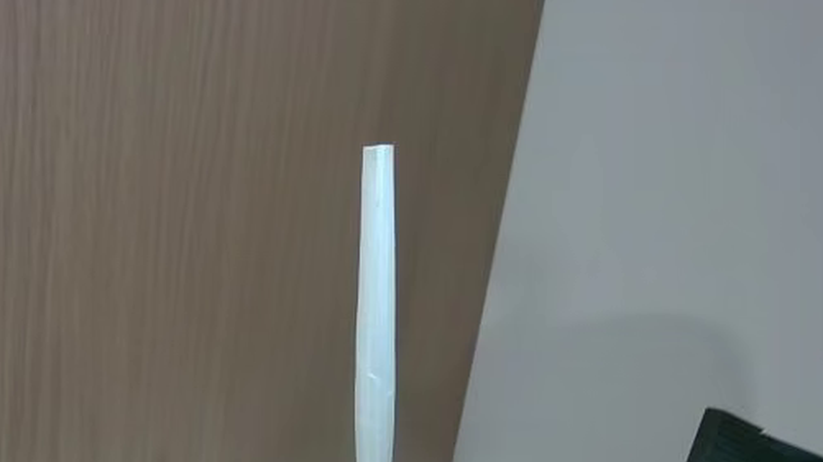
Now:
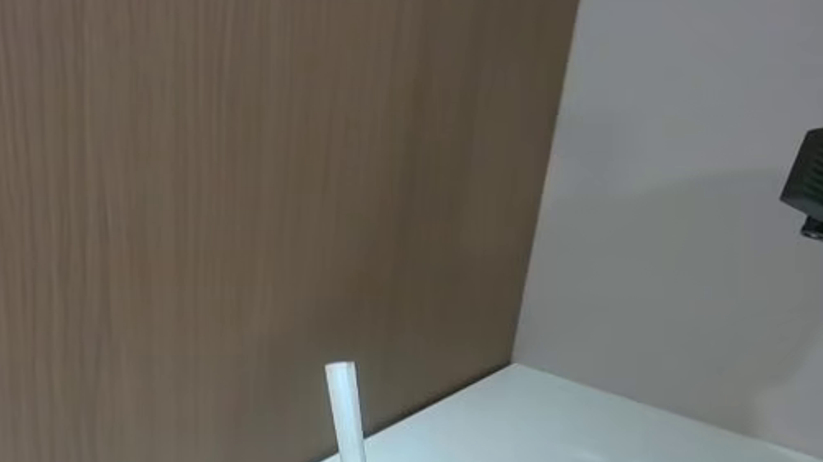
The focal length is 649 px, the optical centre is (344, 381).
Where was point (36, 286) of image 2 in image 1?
out of view
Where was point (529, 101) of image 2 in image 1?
[471, 236]
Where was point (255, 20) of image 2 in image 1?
[217, 188]
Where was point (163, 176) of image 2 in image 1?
[119, 336]
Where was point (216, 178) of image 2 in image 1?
[170, 332]
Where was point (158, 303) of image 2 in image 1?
[106, 455]
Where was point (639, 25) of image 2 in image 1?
[570, 175]
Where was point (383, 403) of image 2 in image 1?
out of view
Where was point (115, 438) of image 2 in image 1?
out of view
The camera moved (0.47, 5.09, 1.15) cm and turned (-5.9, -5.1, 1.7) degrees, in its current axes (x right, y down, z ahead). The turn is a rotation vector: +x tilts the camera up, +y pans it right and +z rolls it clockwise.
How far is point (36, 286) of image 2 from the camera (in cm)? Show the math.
Match in image 1: out of view, so can't triangulate
Estimated depth ≈ 30.7 cm
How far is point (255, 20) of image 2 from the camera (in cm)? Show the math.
Match in image 1: (217, 188)
Lens distortion: small
Without the rotation = (217, 188) rotated by (5.9, 5.1, -1.7) degrees = (266, 119)
Shift in y = 119 - 20 = 99 px
Pixels from centre = 119 - 381 = -262 px
Depth = (focal length × move down - pixels from centre × move ahead) / shift = (649 × 5.09 - (-262) × 1.15) / 99 = (3303.41 - (-301.3)) / 99 = 3604.71 / 99 = 36.4 cm
